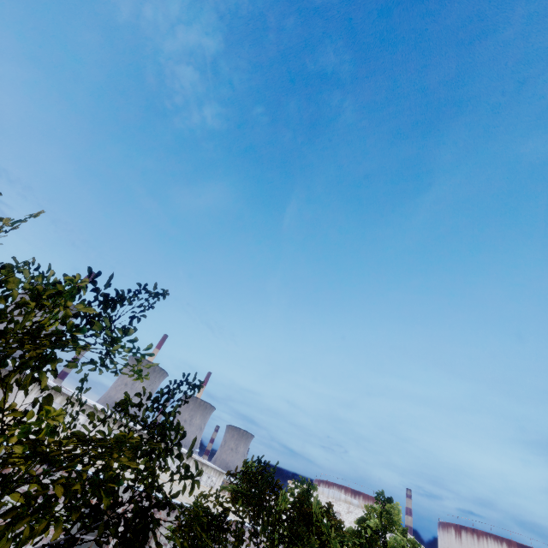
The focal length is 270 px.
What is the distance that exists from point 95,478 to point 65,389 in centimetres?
3439

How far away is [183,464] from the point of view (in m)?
3.33

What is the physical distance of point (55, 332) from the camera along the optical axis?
3.03 metres

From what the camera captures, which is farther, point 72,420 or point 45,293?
point 72,420

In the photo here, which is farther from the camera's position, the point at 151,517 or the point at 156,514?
the point at 156,514

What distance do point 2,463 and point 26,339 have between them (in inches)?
37.3

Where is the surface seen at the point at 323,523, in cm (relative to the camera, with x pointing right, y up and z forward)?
(165, -838, 920)

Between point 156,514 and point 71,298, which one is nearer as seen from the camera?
point 71,298

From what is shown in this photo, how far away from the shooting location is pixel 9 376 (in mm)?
2561

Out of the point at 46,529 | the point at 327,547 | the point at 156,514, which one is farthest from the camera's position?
the point at 156,514

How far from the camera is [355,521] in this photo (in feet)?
71.8

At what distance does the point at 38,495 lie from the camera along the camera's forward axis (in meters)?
2.44

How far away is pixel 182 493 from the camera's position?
3090mm

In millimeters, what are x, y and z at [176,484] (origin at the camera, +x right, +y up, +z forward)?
(-5464, -11819, 15406)

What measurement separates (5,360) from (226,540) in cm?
1028

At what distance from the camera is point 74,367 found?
4.84 meters

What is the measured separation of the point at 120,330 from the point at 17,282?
1868 millimetres

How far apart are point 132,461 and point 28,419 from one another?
3.59 ft

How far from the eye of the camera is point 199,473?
3160 mm

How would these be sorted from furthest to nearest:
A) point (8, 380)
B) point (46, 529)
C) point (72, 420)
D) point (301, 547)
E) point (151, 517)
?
point (301, 547)
point (72, 420)
point (151, 517)
point (8, 380)
point (46, 529)

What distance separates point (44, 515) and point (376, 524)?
2642 centimetres

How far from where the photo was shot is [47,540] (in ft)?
26.9

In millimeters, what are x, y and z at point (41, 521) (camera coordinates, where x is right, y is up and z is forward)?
(-2416, -2576, 2848)
